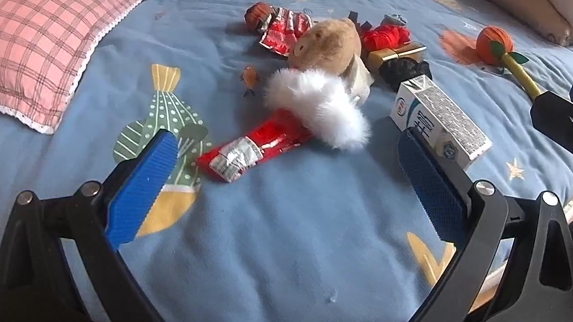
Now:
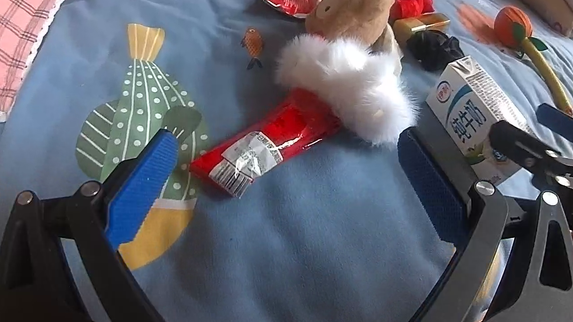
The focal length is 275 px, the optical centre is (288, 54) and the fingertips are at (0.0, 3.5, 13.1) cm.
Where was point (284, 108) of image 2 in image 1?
[267, 121]
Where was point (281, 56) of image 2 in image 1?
[268, 86]
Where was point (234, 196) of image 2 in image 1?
[226, 180]
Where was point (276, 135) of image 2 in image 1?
[258, 139]
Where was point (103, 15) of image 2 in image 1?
[130, 56]
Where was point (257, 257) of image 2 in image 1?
[241, 224]
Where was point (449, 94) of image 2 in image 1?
[405, 108]
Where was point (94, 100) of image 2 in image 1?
[127, 119]
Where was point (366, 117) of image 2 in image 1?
[325, 126]
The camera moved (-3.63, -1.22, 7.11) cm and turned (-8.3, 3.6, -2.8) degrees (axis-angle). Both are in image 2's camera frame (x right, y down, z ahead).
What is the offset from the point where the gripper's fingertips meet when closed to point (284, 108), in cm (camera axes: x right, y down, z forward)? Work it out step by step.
Match in image 1: (267, 121)
Lens distortion: small
Corrected for the turn = (267, 121) rotated by (8.3, -3.6, 2.8) degrees = (248, 79)
Parallax in x = 248 − 284 = -36 px
Pixels from centre = 248 − 288 = -40 px
Depth = (focal length × move right − pixels from centre × move ahead) / parallax = (275 × (-3.63) − (-40) × 7.11) / (-36) = (-998.25 − (-284.4)) / (-36) = -713.85 / (-36) = 19.8 cm
Right of the camera = (x − centre x) × depth / focal length = (284 − 288) × 19.8 / 275 = -0.3 cm
Down from the camera = (y − centre y) × depth / focal length = (108 − 54) × 19.8 / 275 = 3.9 cm
Offset = (right, down, depth) − fingertips = (-0.3, 3.9, 19.8) − (0.0, 3.5, 13.1) = (-0.3, 0.4, 6.7) cm
Would closing now pinch that exact spot? no
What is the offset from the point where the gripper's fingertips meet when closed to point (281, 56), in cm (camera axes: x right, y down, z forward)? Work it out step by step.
Match in image 1: (268, 86)
Lens distortion: small
Corrected for the turn = (268, 86) rotated by (8.3, -3.6, 2.8) degrees = (250, 45)
Parallax in x = 250 − 281 = -31 px
Pixels from centre = 250 − 288 = -38 px
Depth = (focal length × move right − pixels from centre × move ahead) / parallax = (275 × (-3.63) − (-38) × 7.11) / (-31) = (-998.25 − (-270.18)) / (-31) = -728.07 / (-31) = 23.5 cm
Right of the camera = (x − centre x) × depth / focal length = (281 − 288) × 23.5 / 275 = -0.6 cm
Down from the camera = (y − centre y) × depth / focal length = (56 − 54) × 23.5 / 275 = 0.2 cm
Offset = (right, down, depth) − fingertips = (-0.6, 0.2, 23.5) − (0.0, 3.5, 13.1) = (-0.6, -3.3, 10.4) cm
Would closing now pinch that exact spot? no
